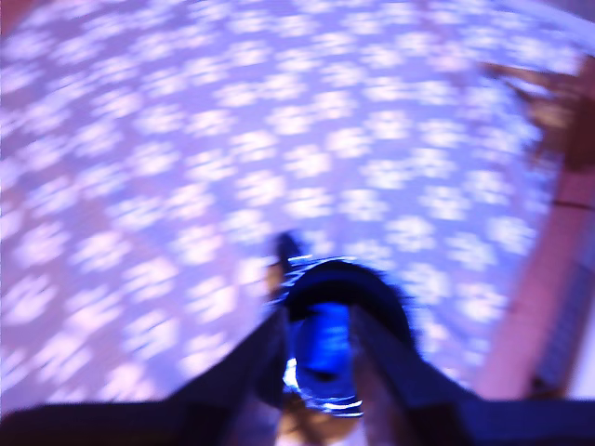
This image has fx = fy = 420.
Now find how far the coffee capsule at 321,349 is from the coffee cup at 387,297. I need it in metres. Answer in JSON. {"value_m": 0.053}
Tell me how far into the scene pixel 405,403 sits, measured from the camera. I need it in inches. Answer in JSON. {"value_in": 2.9}
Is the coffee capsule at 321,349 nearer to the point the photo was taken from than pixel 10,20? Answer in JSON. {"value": true}
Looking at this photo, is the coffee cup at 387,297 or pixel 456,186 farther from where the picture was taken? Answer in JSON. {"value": "pixel 456,186"}
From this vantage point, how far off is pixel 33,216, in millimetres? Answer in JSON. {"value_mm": 330}
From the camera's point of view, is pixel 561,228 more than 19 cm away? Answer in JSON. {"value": true}
